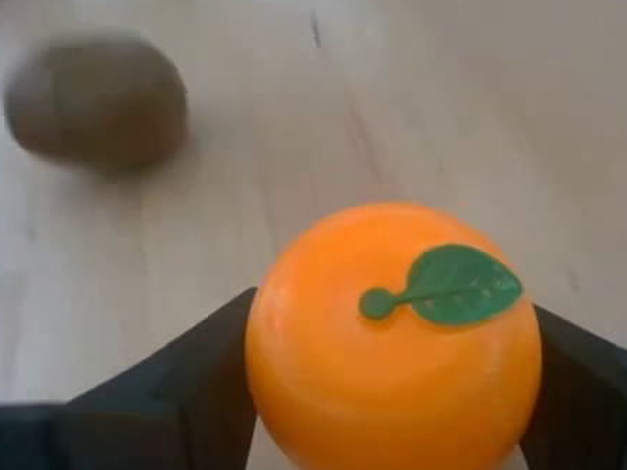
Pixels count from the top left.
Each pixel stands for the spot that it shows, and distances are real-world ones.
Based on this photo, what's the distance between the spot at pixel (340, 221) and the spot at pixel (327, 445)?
Best guess: 3.6 cm.

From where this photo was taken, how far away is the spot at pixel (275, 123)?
19.2 cm, roughly.

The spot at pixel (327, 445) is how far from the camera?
6.8 cm.

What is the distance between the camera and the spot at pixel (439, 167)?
Close to 16.0 cm.

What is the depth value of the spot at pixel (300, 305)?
I'd say 7.3 cm.

